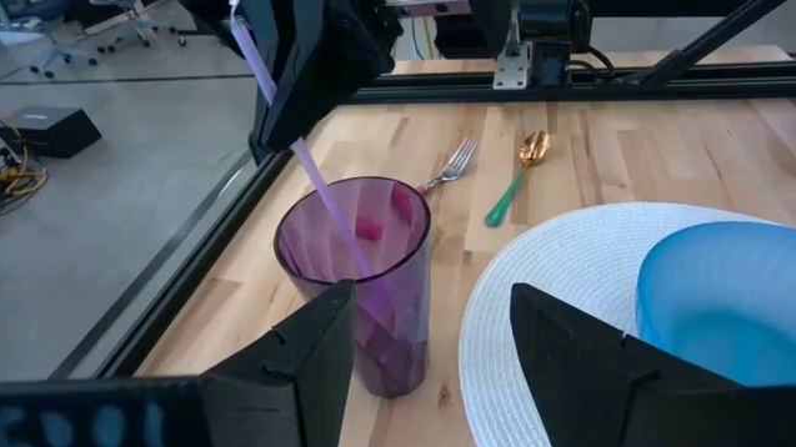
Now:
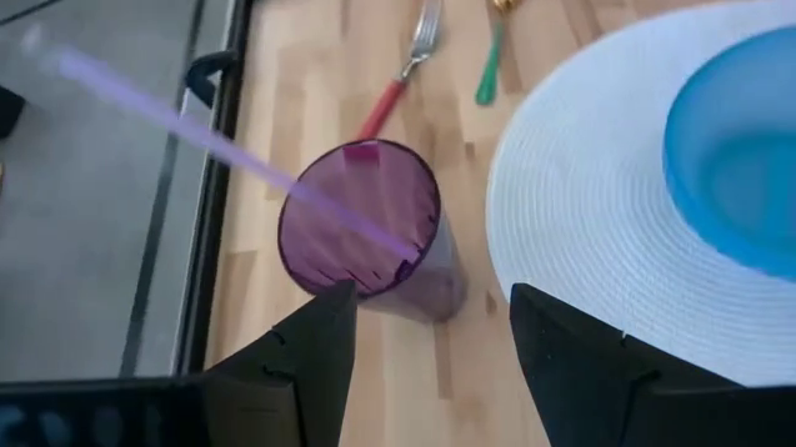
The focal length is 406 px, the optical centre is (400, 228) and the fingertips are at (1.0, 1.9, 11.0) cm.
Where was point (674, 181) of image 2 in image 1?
[642, 314]
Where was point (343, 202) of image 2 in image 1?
[349, 215]
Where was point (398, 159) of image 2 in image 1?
[412, 201]
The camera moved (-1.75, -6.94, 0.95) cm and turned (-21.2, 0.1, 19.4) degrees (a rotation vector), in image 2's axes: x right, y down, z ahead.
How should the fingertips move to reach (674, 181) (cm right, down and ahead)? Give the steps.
Match in image 1: (642, 314)
Lens distortion: small
With the camera's turn undone = (642, 314) rotated by (21.2, -0.1, -19.4) degrees = (637, 77)
Parallax in y = 77 − 181 = -104 px
Pixels from centre = 77 − 228 = -151 px
Depth = (focal length × move down − pixels from centre × move ahead) / parallax = (406 × (-6.94) − (-151) × 0.95) / (-104) = (-2817.64 − (-143.45)) / (-104) = -2674.19 / (-104) = 25.7 cm
Right of the camera ≈ 17.5 cm
Down from the camera ≈ -3.0 cm
Offset = (right, down, depth) − fingertips = (17.5, -3.0, 25.7) − (1.0, 1.9, 11.0) = (16.5, -4.9, 14.7) cm
Between the fingers? no
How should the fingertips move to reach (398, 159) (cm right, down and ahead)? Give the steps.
Match in image 1: (412, 201)
Lens distortion: small
With the camera's turn undone = (412, 201) rotated by (21.2, -0.1, -19.4) degrees = (375, 39)
Parallax in y = 39 − 159 = -120 px
Pixels from centre = 39 − 228 = -189 px
Depth = (focal length × move down − pixels from centre × move ahead) / parallax = (406 × (-6.94) − (-189) × 0.95) / (-120) = (-2817.64 − (-179.55)) / (-120) = -2638.09 / (-120) = 22.0 cm
Right of the camera = (x − centre x) × depth / focal length = (398 − 400) × 22.0 / 406 = -0.1 cm
Down from the camera = (y − centre y) × depth / focal length = (159 − 228) × 22.0 / 406 = -3.7 cm
Offset = (right, down, depth) − fingertips = (-0.1, -3.7, 22.0) − (1.0, 1.9, 11.0) = (-1.1, -5.6, 11.0) cm
Between the fingers? no
